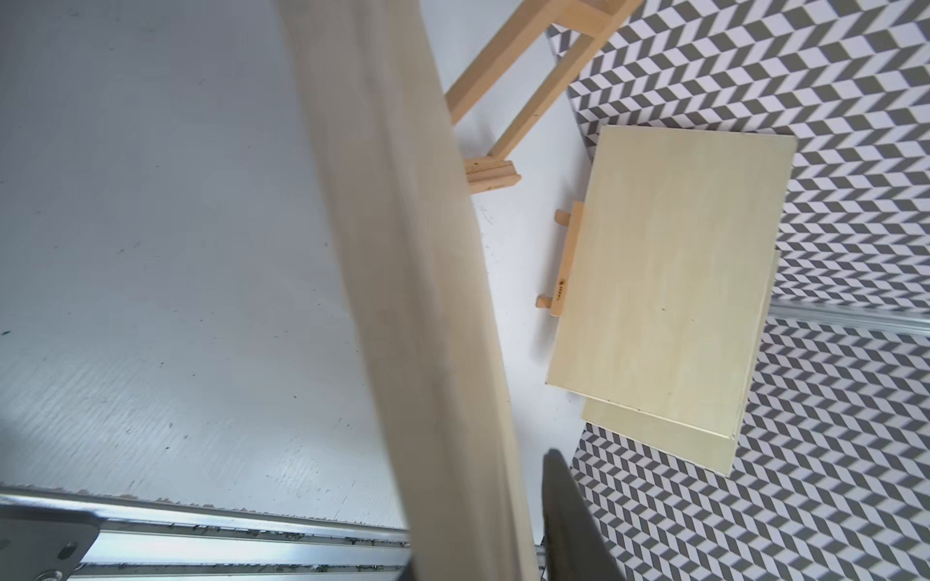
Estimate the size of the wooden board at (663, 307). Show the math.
Real size ≈ 45.4 cm
Edge pixels: (641, 412), (702, 131)
Apparent size = sqrt((702 - 641)^2 + (412 - 131)^2) = 288 px
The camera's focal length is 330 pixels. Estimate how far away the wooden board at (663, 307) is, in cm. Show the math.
Depth = focal length * real size / apparent size = 330 * 45.4 / 288 = 52.0 cm
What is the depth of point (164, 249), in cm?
26.0
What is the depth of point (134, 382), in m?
0.254
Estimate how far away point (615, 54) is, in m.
0.513
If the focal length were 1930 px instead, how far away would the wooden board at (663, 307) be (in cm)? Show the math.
Depth = focal length * real size / apparent size = 1930 * 45.4 / 288 = 304.2 cm
